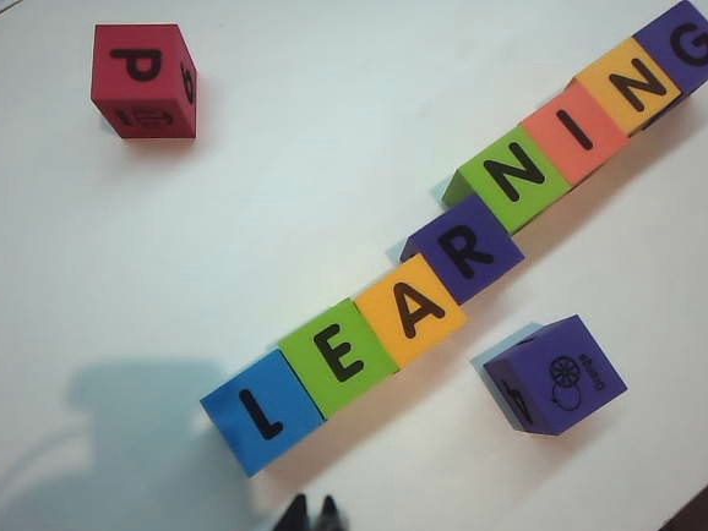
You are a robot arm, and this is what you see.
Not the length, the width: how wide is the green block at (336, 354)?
roughly 48 mm
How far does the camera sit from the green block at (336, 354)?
Roughly 305 mm from the viewpoint.
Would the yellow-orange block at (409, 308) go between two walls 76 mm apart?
yes
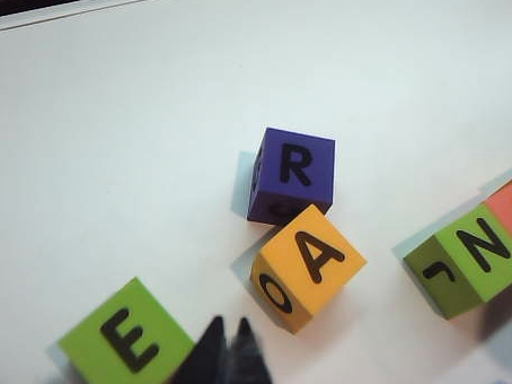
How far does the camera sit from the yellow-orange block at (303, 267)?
Roughly 305 mm from the viewpoint.
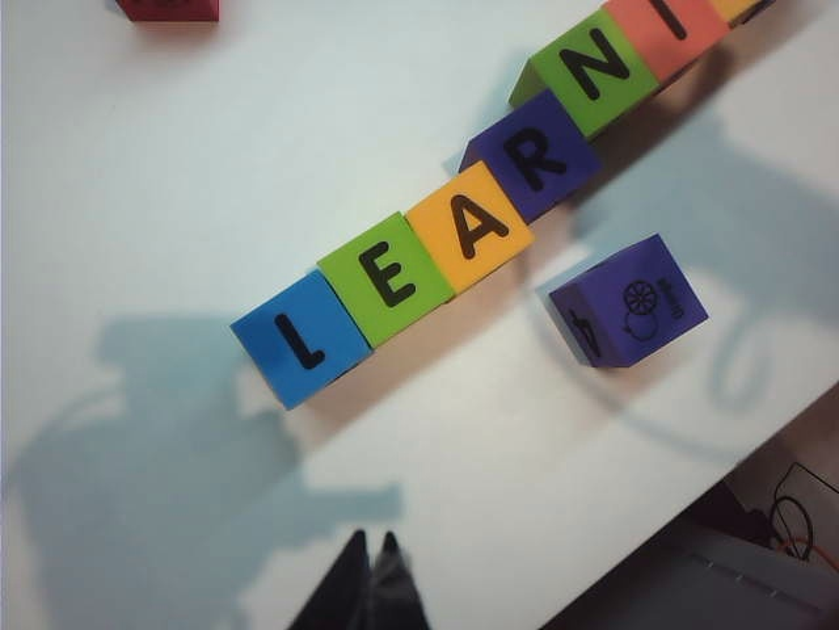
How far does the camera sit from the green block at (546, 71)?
Roughly 301 mm from the viewpoint.
